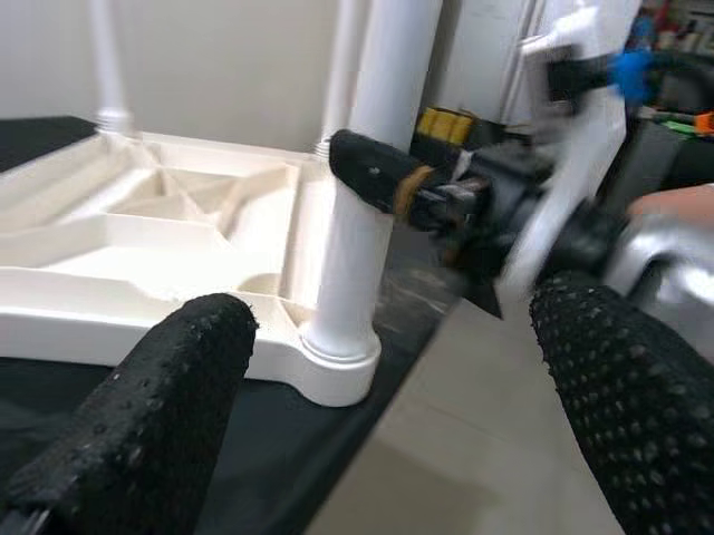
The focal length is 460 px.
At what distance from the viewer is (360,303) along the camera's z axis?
0.289 metres

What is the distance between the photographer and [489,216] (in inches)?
8.64

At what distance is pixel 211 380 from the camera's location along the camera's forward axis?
0.075 meters

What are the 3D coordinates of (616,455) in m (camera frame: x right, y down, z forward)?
(0.039, 0.029, 0.070)

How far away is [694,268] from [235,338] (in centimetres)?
17.1

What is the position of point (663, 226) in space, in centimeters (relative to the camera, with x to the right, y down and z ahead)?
(11.8, -1.5, 17.6)

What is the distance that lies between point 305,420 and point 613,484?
25.9cm

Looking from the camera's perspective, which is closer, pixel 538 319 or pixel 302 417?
pixel 538 319

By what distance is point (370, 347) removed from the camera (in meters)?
0.311

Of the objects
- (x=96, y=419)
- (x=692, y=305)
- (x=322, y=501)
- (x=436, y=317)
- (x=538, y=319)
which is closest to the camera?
(x=96, y=419)

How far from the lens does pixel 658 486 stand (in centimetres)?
6.3

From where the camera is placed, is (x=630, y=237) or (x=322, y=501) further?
(x=322, y=501)

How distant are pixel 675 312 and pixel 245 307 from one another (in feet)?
0.520

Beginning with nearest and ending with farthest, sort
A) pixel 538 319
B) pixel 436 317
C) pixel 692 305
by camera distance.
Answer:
pixel 538 319, pixel 692 305, pixel 436 317

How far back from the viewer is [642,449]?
0.065m

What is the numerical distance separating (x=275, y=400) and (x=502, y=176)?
0.209 m

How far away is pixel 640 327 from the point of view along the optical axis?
0.075m

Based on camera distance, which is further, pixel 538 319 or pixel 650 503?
pixel 538 319

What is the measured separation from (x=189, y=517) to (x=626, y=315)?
0.253 feet

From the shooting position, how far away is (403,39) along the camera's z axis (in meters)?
0.220

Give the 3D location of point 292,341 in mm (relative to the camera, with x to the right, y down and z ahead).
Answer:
(-45, 51, 306)

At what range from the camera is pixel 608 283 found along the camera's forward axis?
0.588ft

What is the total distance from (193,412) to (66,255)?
35.8cm
